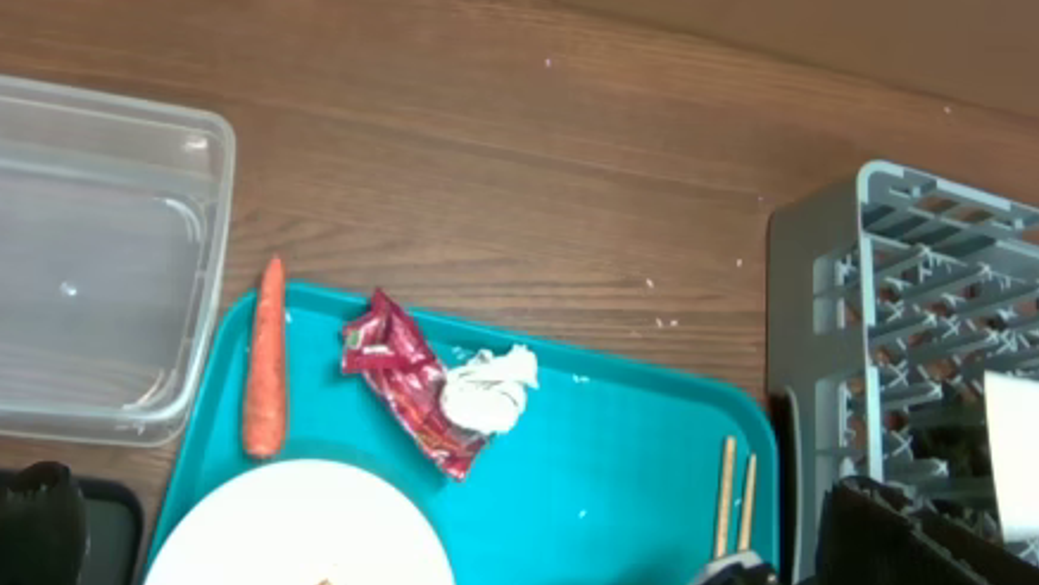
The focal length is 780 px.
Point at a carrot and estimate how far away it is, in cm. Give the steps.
Location: (265, 417)
Endpoints: (265, 272), (265, 457)
Apparent size = 457 − 272 = 185 px
Actual size ≈ 11.8 cm
Distance from the camera = focal length × actual size / apparent size = 780 × 11.8 / 185 = 49.8 cm
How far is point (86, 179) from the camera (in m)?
0.532
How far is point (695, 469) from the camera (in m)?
0.563
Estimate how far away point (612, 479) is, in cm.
54.5
